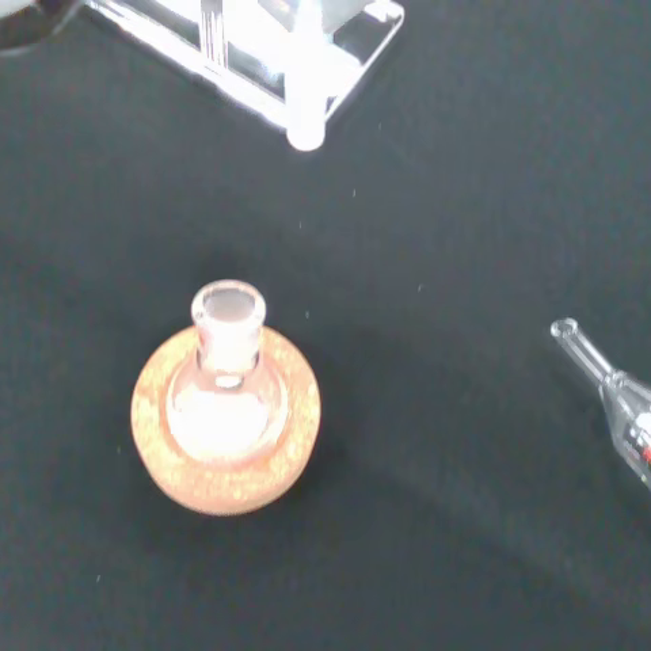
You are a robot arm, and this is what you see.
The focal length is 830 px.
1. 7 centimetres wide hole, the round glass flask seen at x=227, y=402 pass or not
Yes.
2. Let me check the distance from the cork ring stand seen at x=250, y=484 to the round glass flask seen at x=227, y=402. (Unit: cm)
3.6 centimetres.
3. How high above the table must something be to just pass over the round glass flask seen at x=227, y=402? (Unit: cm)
8.4 centimetres.
